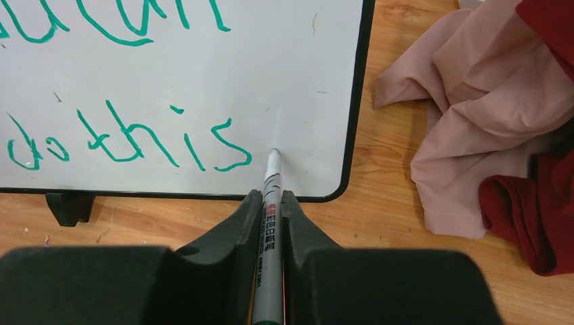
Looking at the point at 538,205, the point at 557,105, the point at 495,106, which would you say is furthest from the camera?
the point at 538,205

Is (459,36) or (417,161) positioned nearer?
(459,36)

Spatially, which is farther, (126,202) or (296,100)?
(126,202)

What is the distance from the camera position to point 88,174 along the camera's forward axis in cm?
21.9

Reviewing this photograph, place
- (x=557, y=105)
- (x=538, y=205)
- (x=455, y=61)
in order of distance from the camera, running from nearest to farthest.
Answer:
(x=557, y=105) < (x=455, y=61) < (x=538, y=205)

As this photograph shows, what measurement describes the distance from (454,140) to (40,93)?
0.29 m

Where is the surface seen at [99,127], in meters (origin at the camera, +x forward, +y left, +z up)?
(0.194, 0.124, 0.022)

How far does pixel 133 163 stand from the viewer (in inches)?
8.31

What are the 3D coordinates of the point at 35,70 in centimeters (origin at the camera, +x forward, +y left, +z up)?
(17.3, 14.9, 5.4)

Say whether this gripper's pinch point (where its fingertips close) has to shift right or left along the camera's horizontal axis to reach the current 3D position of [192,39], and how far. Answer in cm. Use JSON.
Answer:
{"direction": "left", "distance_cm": 4.5}

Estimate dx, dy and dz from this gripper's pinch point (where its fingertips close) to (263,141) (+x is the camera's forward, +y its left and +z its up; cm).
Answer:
(4.7, 0.8, 3.2)

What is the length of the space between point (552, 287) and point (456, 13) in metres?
0.23

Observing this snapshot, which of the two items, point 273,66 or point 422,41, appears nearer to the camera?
point 273,66

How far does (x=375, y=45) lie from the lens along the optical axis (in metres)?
0.31

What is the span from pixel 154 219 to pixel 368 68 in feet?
0.82

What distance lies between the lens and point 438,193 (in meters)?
0.23

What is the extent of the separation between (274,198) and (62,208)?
0.19 m

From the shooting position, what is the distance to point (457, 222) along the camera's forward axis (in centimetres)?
22.3

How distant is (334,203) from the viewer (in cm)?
25.0

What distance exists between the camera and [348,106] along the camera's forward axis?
0.590ft

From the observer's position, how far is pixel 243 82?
17.3 cm

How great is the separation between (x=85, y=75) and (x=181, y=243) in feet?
0.47

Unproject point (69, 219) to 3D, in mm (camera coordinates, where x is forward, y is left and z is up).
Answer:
(227, 170, -46)

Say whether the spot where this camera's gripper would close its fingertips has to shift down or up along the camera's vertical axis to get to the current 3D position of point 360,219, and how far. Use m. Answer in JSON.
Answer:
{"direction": "down", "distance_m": 0.030}

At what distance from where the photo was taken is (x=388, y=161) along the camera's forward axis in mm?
262

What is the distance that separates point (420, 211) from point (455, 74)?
112 mm

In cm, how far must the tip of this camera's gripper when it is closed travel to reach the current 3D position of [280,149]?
5.7
